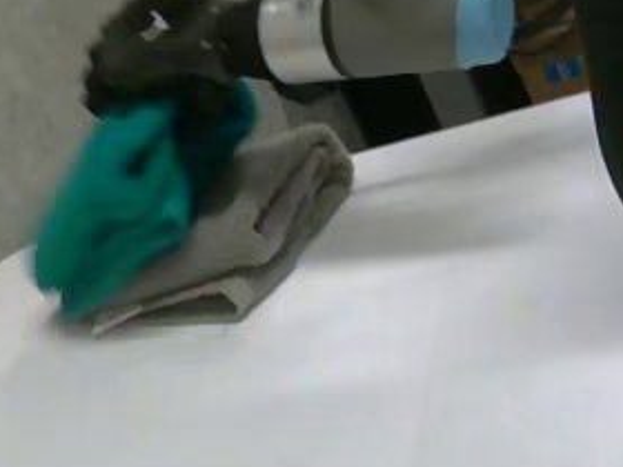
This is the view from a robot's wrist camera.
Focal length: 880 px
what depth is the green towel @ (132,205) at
59.2 centimeters
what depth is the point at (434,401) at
46.5 centimeters
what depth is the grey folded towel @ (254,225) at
60.7 centimeters
